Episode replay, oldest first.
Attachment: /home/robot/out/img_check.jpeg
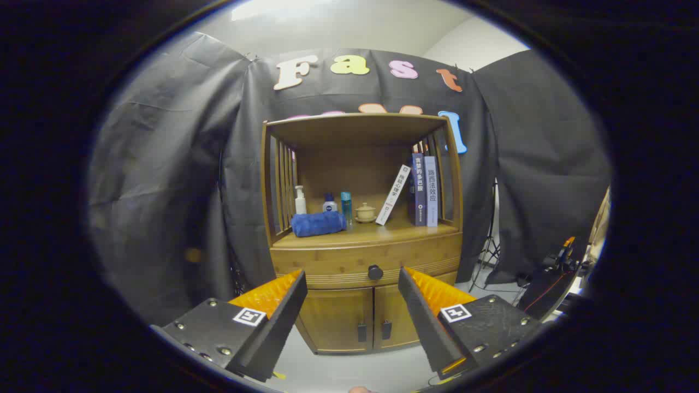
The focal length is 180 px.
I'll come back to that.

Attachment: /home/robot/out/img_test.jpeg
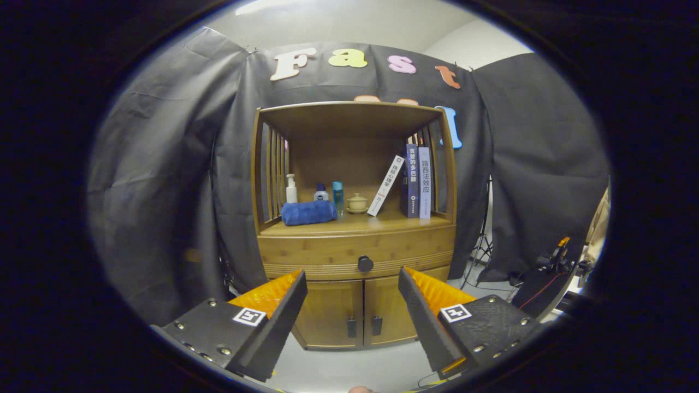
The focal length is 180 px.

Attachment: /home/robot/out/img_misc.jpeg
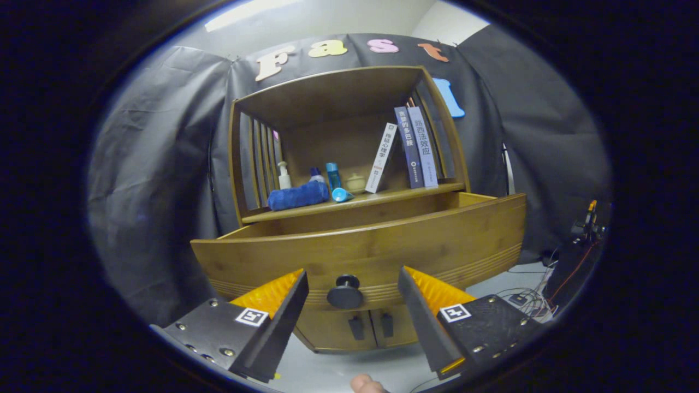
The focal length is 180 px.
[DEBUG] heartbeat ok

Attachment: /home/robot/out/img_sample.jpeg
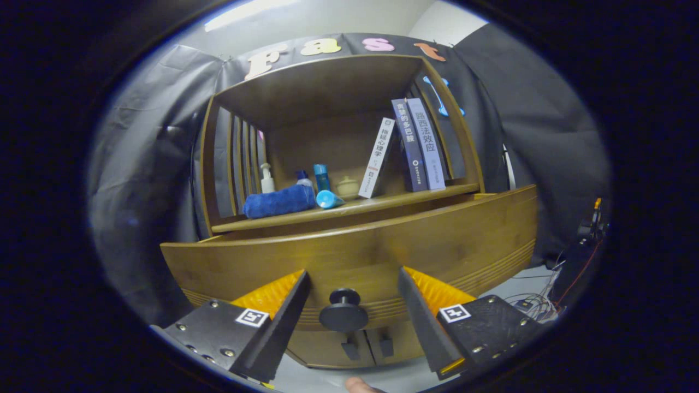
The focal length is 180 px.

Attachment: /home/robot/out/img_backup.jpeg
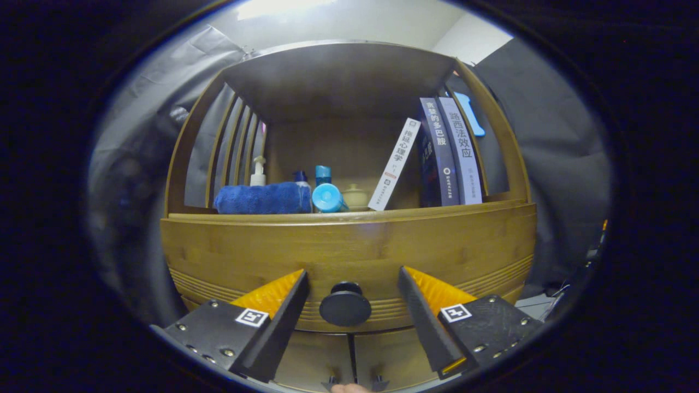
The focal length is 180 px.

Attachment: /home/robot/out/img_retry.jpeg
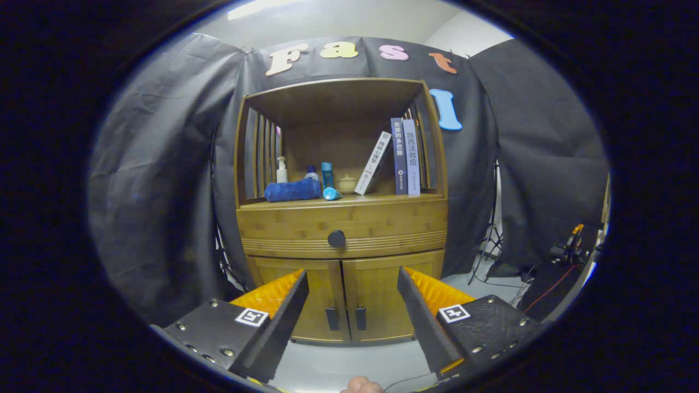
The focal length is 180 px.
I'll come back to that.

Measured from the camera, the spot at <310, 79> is 700 mm away.
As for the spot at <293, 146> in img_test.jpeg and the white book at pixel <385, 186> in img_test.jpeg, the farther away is the spot at <293, 146> in img_test.jpeg.
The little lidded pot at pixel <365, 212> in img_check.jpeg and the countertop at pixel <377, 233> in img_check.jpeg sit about 192 mm from each other.
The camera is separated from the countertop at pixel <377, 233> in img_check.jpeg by 518 mm.
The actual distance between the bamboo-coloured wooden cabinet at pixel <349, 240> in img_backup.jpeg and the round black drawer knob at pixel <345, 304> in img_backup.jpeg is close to 61 mm.
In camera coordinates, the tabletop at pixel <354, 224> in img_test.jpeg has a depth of 515 mm.
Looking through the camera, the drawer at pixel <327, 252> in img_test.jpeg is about 423 mm away.
